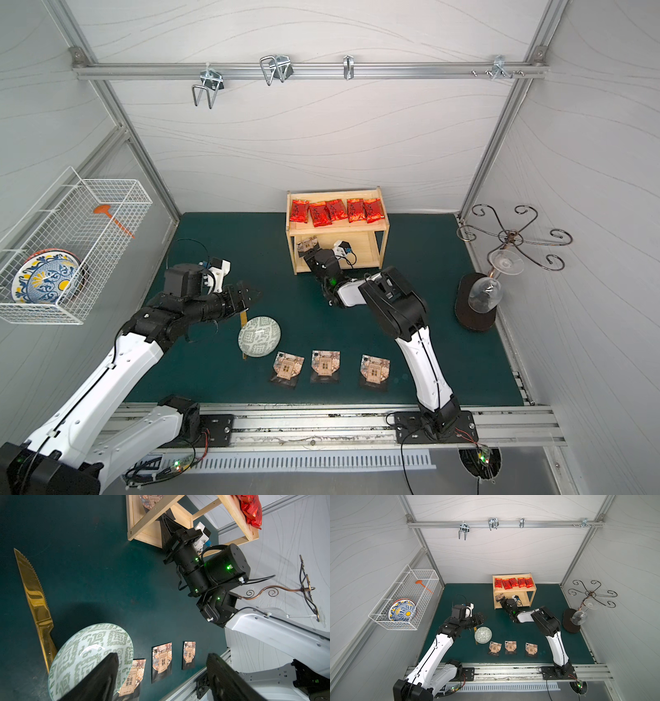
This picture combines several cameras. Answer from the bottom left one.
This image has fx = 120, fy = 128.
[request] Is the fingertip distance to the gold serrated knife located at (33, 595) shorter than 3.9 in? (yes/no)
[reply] no
